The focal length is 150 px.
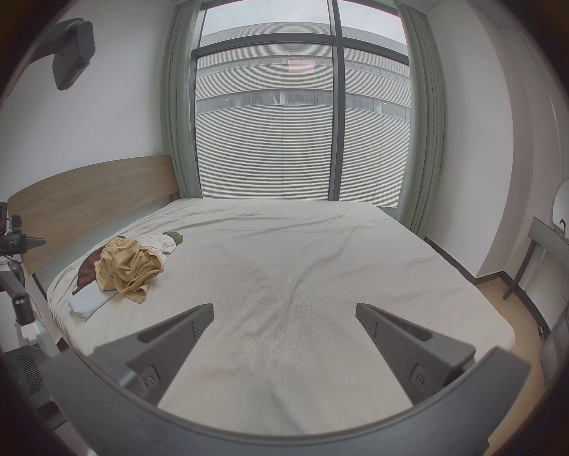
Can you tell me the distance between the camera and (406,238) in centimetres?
70.2

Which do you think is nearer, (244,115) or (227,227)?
(227,227)

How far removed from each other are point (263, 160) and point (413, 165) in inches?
56.26

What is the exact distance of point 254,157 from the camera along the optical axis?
1392 mm

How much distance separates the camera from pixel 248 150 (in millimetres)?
1366

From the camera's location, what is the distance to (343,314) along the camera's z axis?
33.9cm

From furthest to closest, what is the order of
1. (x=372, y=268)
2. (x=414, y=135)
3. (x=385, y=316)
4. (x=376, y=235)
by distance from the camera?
(x=414, y=135) > (x=376, y=235) > (x=372, y=268) > (x=385, y=316)

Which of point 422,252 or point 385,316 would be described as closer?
point 385,316

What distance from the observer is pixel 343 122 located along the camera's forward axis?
1117 mm

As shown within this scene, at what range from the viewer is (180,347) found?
0.054m

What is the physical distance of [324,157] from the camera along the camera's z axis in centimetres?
137.4

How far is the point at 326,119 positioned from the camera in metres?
1.229

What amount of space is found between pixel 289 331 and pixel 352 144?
1.487m

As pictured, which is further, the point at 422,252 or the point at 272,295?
the point at 422,252

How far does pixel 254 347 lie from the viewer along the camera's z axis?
0.890ft

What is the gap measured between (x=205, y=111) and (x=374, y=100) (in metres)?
1.632

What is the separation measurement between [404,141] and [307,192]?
1.122 meters

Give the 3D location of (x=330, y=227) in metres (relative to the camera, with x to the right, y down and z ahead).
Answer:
(0.253, -0.008, 0.822)

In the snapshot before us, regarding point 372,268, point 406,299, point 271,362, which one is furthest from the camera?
point 372,268

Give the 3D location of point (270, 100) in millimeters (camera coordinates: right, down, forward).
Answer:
(-130, -1192, 1168)

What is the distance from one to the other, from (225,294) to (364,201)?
143.6 cm

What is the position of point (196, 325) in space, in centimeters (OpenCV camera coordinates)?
(-4.9, 5.4, 7.0)

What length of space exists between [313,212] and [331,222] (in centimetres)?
18.2
